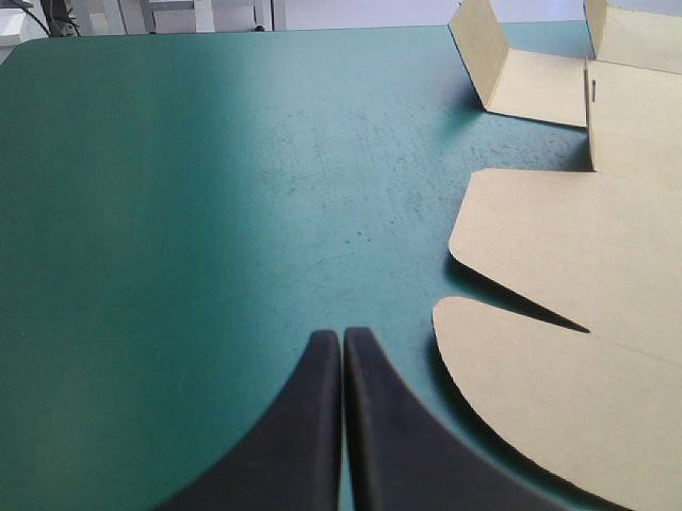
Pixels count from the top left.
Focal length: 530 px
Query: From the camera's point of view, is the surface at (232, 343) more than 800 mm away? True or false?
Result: False
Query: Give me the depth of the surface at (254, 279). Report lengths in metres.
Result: 0.374
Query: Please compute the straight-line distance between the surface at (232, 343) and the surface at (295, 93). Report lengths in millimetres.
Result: 347
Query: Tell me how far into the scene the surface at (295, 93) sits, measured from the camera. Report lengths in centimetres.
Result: 59.4
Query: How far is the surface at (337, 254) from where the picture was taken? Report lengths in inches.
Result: 15.5
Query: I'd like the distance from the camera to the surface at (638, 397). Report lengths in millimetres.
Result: 305
